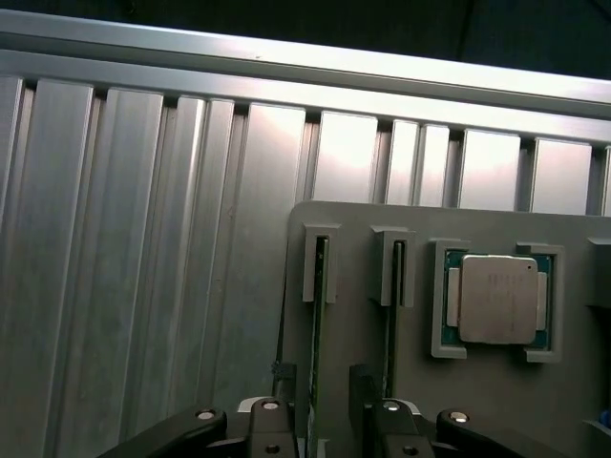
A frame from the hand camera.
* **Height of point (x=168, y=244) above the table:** 0 millimetres
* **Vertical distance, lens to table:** 204 millimetres
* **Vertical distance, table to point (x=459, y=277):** 20 millimetres
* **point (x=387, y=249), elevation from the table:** 29 millimetres
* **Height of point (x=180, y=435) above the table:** 109 millimetres
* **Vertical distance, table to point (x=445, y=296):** 18 millimetres
